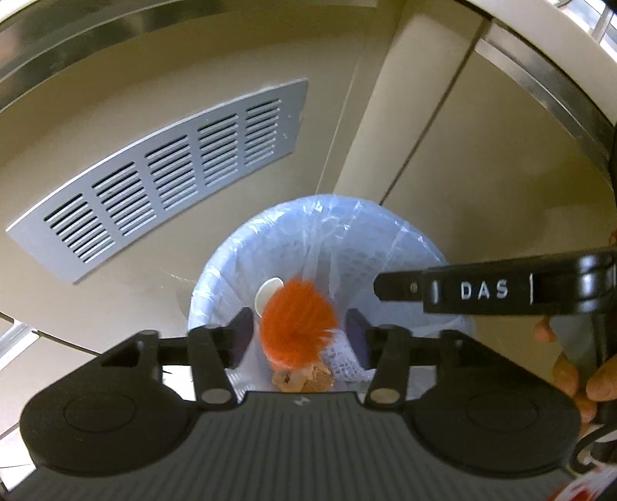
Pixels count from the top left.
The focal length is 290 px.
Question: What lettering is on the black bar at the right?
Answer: It has DAS printed on it in white capital letters.

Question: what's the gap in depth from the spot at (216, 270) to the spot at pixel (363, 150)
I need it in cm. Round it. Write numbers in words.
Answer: Eleven centimetres.

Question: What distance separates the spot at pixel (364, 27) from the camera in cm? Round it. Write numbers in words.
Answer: Eighteen centimetres.

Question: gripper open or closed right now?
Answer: It's open, with a clear gap between the two black fingers.

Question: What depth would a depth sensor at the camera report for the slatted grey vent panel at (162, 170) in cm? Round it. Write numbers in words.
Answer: Seventeen centimetres.

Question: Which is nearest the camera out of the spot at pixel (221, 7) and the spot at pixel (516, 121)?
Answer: The spot at pixel (221, 7).

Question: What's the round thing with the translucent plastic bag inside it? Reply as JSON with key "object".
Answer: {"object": "trash bin"}

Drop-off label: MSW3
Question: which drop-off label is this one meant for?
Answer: MSW3

